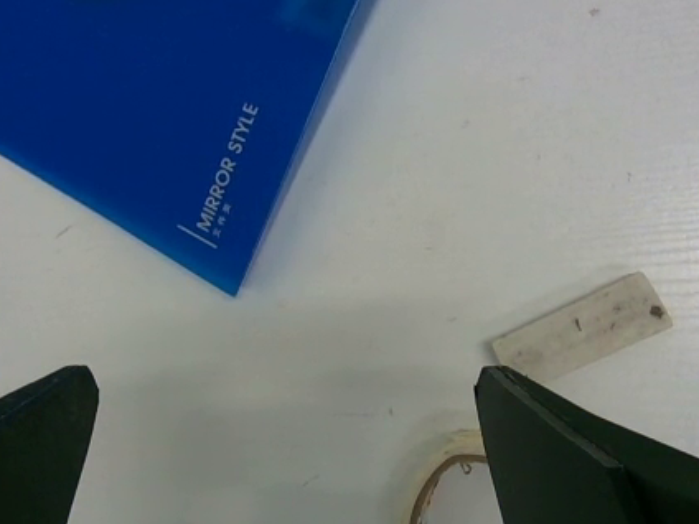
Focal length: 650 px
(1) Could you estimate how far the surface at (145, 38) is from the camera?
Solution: 27.7 cm
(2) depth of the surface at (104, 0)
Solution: 28.9 cm
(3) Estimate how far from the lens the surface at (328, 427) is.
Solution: 24.8 cm
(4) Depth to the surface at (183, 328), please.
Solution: 27.1 cm
